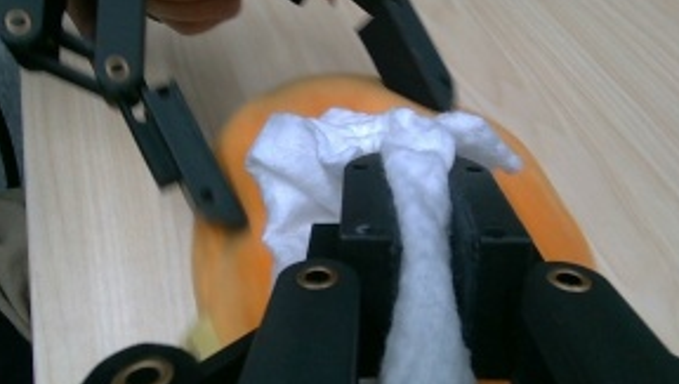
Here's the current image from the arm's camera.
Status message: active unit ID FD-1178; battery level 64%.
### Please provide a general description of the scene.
A black gripper in the foreground holds a crumpled white cloth or wipe over a rounded orange object on a light wood-grained surface. Other black mechanical parts extend in from the top of the view, and part of a hand is visible near the upper left.

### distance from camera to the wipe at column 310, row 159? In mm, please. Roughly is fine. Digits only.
92

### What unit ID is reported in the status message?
The reported unit ID is FD-1178.

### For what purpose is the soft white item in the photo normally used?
Wiping or cleaning surfaces.

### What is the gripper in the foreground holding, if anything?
A crumpled white cloth or wipe.

